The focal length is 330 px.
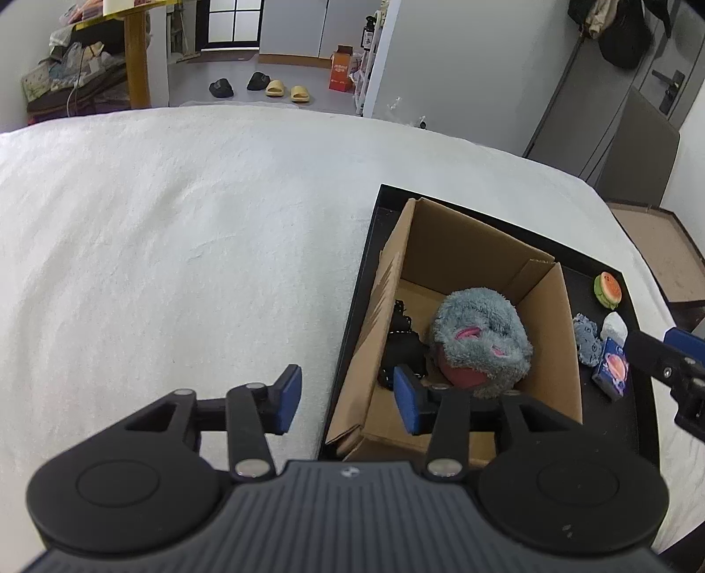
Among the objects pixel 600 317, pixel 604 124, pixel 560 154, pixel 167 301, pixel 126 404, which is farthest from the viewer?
pixel 560 154

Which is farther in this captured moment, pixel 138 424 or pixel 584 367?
pixel 584 367

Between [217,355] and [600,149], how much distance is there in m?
1.486

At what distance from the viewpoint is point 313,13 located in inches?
65.06

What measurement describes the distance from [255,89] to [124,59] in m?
0.871

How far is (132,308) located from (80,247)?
5.37 inches

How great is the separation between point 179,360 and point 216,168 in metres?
0.284

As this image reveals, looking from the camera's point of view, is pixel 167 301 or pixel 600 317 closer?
pixel 167 301

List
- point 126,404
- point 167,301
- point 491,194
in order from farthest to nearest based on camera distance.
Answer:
point 491,194, point 167,301, point 126,404

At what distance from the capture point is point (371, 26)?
1211mm

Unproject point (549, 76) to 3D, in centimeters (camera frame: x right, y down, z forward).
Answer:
(96.0, -104.8, 109.2)

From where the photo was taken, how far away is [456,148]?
567 mm

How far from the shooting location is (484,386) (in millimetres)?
231

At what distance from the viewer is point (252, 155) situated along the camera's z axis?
434 mm

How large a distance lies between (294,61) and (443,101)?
1354mm

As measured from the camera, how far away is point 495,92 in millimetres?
1220

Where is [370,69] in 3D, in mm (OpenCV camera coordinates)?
(107, -1111, 1341)

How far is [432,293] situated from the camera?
313 mm

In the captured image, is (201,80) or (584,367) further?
(201,80)

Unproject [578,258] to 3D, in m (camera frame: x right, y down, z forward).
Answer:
(0.323, -0.051, 0.379)

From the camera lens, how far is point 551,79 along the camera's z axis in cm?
110.3

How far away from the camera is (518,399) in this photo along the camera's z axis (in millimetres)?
88

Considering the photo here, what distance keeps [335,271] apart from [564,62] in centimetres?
165.2
